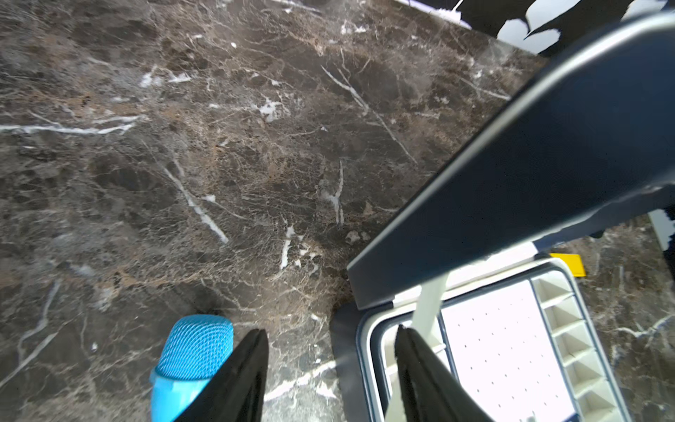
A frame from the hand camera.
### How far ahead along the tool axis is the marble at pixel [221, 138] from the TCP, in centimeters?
17.9 cm

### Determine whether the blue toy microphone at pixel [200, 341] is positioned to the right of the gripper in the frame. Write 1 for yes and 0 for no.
0

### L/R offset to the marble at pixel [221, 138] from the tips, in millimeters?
111 mm to the left

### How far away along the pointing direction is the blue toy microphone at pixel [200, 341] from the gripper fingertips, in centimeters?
3.8 cm

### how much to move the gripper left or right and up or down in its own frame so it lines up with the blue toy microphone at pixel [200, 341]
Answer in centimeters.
8.6 cm to the left, 5.7 cm down

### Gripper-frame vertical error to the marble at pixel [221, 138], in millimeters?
36 mm up

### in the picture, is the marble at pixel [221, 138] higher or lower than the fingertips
higher

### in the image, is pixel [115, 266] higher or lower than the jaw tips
higher

